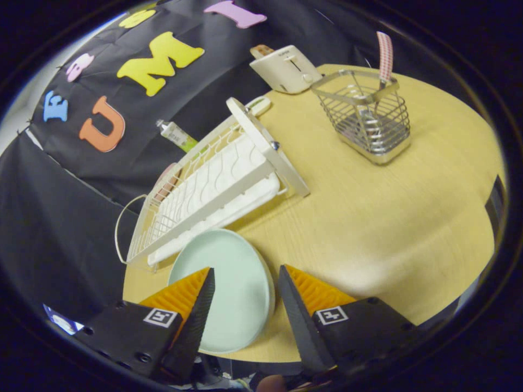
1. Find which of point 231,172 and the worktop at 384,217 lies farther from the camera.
Point 231,172 is farther.
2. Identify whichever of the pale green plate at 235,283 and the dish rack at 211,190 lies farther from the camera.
Farther: the dish rack
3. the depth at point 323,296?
The depth is 8.7 cm.
